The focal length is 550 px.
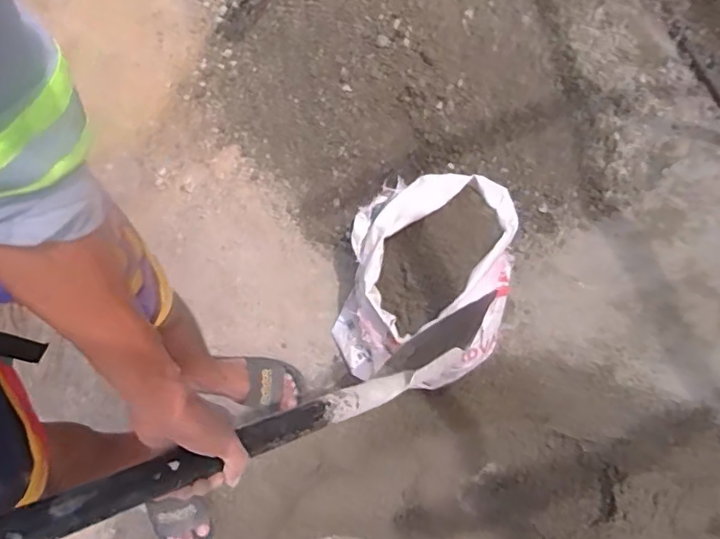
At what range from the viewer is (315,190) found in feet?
4.34

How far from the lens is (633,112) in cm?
142.9

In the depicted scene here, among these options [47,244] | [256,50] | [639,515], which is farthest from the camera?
[256,50]

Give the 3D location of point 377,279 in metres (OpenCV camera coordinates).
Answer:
(0.031, 0.017, 0.997)

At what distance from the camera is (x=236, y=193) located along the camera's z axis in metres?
1.34

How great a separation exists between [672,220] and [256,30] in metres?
1.19

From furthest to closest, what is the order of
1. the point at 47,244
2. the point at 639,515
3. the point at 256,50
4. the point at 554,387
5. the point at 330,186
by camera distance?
the point at 256,50, the point at 330,186, the point at 554,387, the point at 639,515, the point at 47,244

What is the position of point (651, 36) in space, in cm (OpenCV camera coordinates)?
(87.6, -70.1, 165.3)

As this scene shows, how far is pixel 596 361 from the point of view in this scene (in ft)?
3.91

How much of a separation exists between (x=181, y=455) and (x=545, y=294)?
96.4 centimetres

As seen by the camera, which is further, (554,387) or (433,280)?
(554,387)

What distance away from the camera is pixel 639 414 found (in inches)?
44.80

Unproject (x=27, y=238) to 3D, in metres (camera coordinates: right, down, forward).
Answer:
(-0.201, -0.019, 0.333)

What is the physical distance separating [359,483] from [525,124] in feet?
2.89

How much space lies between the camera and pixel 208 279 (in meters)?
1.22

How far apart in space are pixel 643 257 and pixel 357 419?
74.8 centimetres

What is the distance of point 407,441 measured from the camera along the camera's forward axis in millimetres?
1097

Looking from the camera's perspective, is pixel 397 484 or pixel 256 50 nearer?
pixel 397 484

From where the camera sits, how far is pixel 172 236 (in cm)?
129.7

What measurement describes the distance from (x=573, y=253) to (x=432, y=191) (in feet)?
1.41

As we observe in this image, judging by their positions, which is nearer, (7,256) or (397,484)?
(7,256)

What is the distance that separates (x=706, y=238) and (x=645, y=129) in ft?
1.05

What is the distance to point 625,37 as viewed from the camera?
1.54 meters
